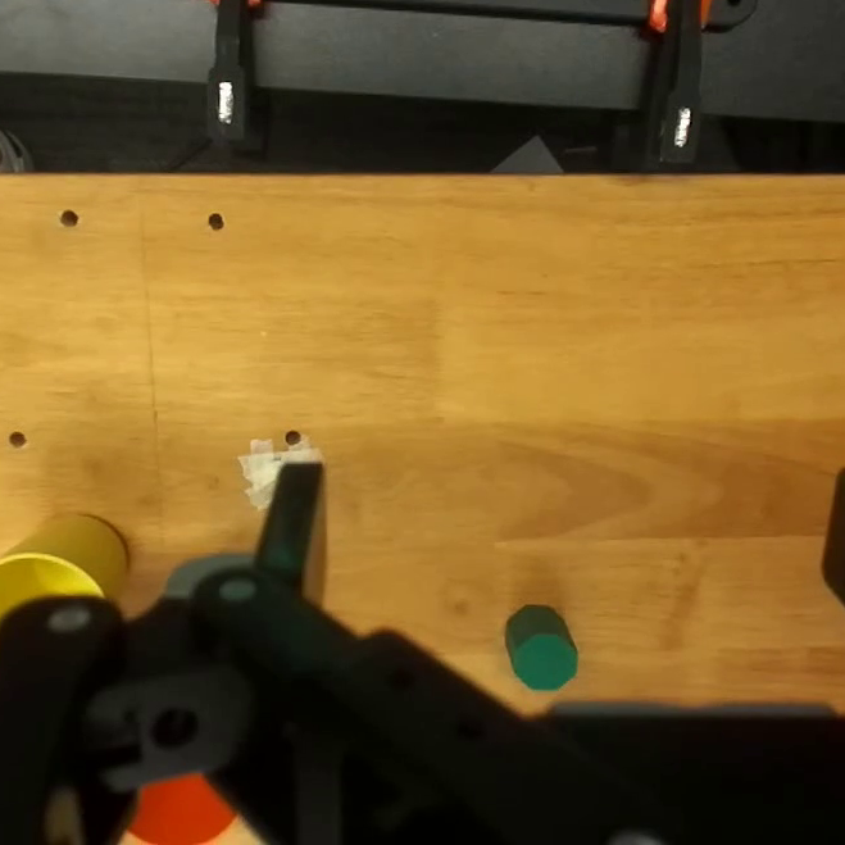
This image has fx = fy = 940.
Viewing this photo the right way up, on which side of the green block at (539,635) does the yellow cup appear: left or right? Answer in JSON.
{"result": "left"}
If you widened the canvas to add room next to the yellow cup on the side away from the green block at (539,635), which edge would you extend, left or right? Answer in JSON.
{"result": "left"}
